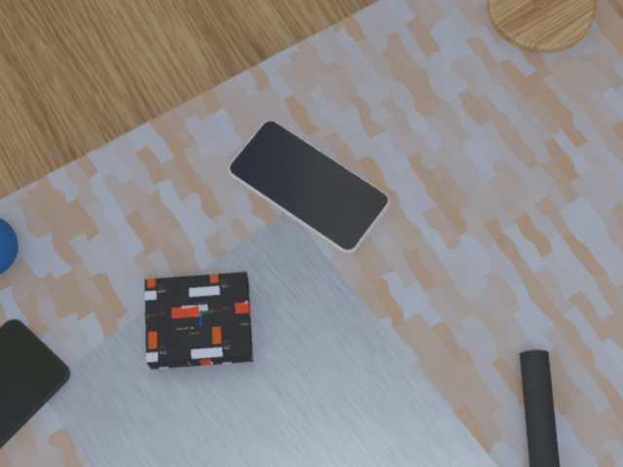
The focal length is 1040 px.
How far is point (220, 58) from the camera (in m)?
1.78
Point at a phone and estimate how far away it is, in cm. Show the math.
Pixel: (309, 186)
Edges: (246, 144), (372, 228)
Size in the image = √((372 - 246)² + (228 - 144)²) = 151 px
Real size ≈ 14.3 cm
Depth = focal length × real size / size in the image = 1040 × 14.3 / 151 = 98.5 cm
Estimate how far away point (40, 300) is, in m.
0.93
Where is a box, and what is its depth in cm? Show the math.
Pixel: (198, 320)
Edges: (145, 324), (250, 316)
Size in the image = √((250 - 145)² + (324 - 316)²) = 105 px
Real size ≈ 9.0 cm
Depth = focal length × real size / size in the image = 1040 × 9.0 / 105 = 89.1 cm
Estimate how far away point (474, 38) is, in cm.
101.3
